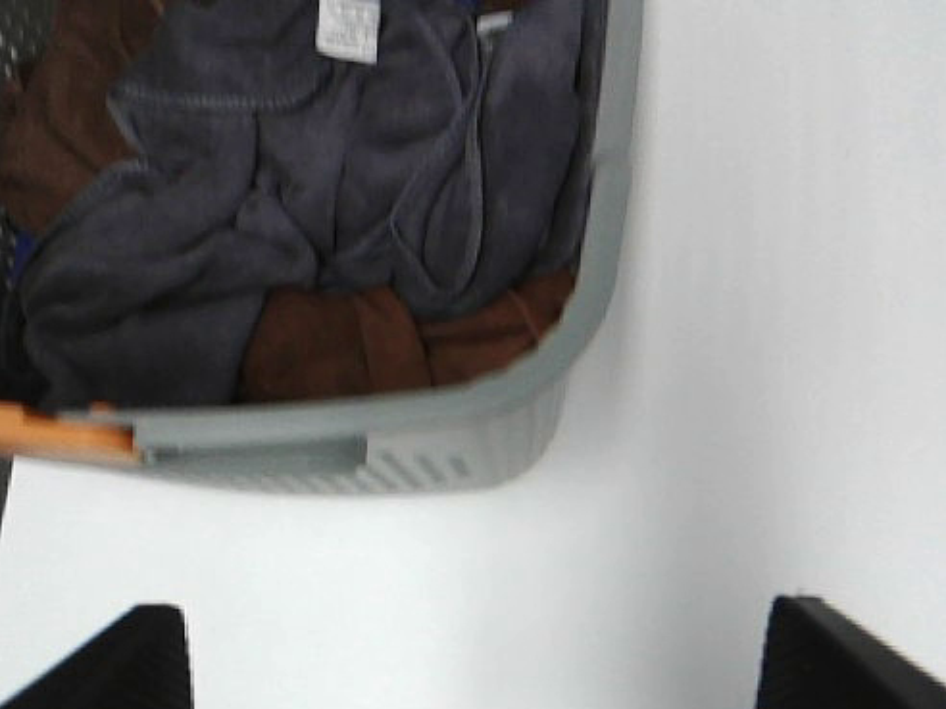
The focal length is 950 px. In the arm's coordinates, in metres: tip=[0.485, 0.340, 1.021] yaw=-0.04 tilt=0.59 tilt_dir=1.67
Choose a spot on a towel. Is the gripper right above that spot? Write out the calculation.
Towel: pixel (285, 193)
Where the gripper would land: (516, 641)
Gap right in the image: about -0.100 m
Gap up in the image: about 0.189 m
Image right, in the arm's axes = (cos(yaw), sin(yaw)) = (cos(-0.04), sin(-0.04)) = (0.999, -0.040)
Image up, in the arm's axes = (-sin(yaw), cos(yaw)) = (0.040, 0.999)
Move = gap right * image right + gap up * image up = -0.100 * (0.999, -0.040) + 0.189 * (0.040, 0.999) = (-0.092, 0.193) m
Goal = tip + move = (0.485, 0.340) + (-0.092, 0.193) = (0.393, 0.533) m
Length of the move = sqrt((-0.092)^2 + 0.193^2) = 0.214 m
Lined up (within 0.02 m)? 0.214 >= 0.02, so no
